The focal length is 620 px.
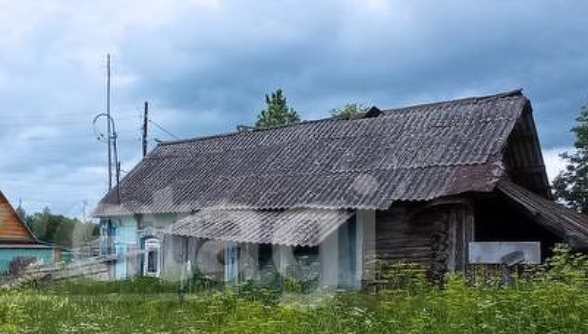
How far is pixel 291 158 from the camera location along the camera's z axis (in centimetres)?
2007

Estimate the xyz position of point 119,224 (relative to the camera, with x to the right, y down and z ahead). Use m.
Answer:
(-6.50, 2.18, 22.45)

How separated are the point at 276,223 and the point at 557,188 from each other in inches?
809

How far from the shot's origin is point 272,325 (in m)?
5.05

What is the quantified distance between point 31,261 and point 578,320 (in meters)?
25.2

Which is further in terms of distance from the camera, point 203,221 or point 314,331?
point 203,221

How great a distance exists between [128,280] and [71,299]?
350 inches

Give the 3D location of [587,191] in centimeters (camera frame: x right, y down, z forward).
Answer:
(1372, 135, 3139)

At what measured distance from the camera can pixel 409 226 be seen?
15.8 metres

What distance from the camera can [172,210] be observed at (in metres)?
20.2

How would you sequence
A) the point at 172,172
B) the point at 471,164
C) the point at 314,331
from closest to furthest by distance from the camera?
the point at 314,331 → the point at 471,164 → the point at 172,172

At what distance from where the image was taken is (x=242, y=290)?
12672 millimetres

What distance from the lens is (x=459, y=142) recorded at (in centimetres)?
1707

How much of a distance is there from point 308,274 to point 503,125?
6401mm

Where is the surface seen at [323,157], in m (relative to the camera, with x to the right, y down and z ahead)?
(0.81, -0.20, 19.33)

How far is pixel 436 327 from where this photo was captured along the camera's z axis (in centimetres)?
544

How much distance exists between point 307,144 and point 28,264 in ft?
42.0

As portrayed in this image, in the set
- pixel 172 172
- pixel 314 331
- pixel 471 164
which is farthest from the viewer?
pixel 172 172

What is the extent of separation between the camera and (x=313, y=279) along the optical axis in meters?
15.5

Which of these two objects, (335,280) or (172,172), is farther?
(172,172)

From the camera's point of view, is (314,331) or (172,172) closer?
(314,331)

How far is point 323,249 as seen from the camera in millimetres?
16011

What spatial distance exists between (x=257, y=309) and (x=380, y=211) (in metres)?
10.1
